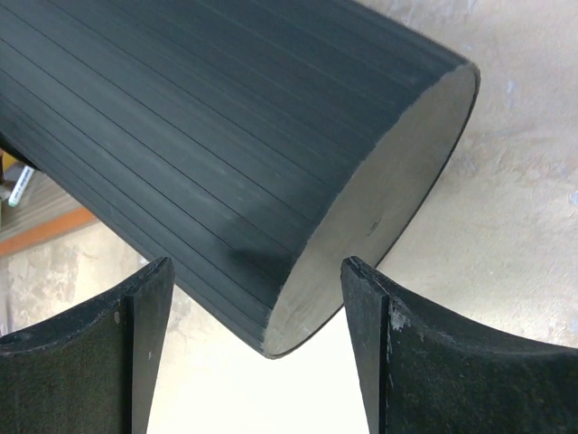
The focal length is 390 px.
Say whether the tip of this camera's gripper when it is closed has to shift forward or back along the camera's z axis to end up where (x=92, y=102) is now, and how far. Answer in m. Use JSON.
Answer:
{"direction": "forward", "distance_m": 0.029}

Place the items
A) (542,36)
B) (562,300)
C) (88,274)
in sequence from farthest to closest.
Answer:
(88,274) > (542,36) > (562,300)

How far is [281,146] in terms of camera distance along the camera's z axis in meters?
0.15

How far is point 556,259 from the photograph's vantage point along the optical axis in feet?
0.84

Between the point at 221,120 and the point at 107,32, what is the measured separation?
0.249 feet

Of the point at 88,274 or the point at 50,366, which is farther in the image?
the point at 88,274

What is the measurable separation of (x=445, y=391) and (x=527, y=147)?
9.94 inches

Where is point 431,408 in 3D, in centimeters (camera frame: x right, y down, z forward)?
(2.7, 3.6, 7.4)

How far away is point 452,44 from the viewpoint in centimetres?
30.1

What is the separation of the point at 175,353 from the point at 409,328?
37.3 cm

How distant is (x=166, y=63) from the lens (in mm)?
167

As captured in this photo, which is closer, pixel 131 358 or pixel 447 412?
pixel 447 412

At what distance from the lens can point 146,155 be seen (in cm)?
17.0

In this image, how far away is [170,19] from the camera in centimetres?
17.1

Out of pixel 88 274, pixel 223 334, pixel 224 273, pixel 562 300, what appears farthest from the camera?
pixel 88 274

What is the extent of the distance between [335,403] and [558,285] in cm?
18.1

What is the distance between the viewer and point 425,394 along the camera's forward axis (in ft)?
0.25

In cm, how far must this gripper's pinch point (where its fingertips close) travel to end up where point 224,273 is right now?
2.2

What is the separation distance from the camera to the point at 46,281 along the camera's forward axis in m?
0.55

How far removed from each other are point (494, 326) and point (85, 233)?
18.82 inches

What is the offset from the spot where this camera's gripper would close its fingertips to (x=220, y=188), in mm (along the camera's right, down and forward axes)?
(-16, -29, 9)

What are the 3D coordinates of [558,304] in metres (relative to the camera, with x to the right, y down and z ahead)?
(0.168, 0.055, 0.253)

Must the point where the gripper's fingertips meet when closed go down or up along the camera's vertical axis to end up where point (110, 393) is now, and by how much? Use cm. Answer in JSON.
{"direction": "down", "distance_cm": 2.2}

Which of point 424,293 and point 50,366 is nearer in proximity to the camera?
point 50,366

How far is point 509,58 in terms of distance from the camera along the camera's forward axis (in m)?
0.28

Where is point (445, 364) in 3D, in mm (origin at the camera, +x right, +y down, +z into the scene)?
(27, 25, 68)

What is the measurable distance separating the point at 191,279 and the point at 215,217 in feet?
0.12
